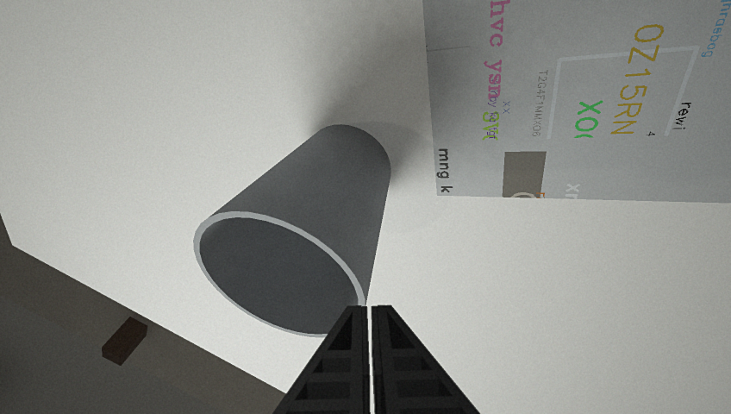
Determine the additional camera distance of the surface at x=176, y=244 over the surface at x=550, y=304. [mm] Roughly is fine.
=> ~96 millimetres
Camera distance of the cup at x=314, y=205, in mm? Roughly is fine.
=> ~142 millimetres
At what distance from the camera does the surface at x=162, y=191 appear, in mm? Roughly is fine.
=> ~303 millimetres
Okay, how far behind the surface at x=312, y=34 does the surface at x=184, y=178 sit, in mm? Roughly is fine.
=> ~101 millimetres
Which is farther from the spot the photo was taken from, the surface at x=372, y=48 or the surface at x=445, y=201?
=> the surface at x=445, y=201
Judging from the image, how far is the cup at x=314, y=205 from the surface at x=445, y=201, in mm? Roughly is fine.
=> ~109 millimetres
